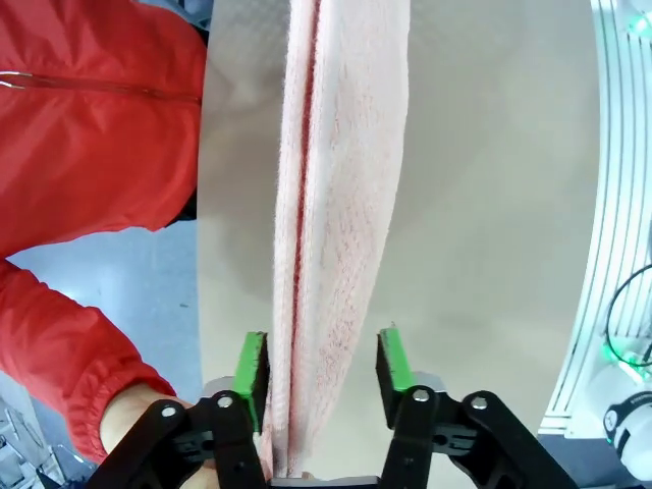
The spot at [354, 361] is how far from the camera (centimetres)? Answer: Estimated at 54 cm.
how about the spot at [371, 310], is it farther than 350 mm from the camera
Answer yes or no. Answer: Yes.
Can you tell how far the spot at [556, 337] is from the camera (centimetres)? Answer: Around 46 cm.
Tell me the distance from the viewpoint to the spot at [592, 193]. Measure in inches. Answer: Roughly 16 in from the viewpoint.
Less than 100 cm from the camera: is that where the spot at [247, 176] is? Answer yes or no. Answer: Yes.
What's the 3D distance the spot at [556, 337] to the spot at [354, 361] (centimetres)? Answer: Just about 31 cm.
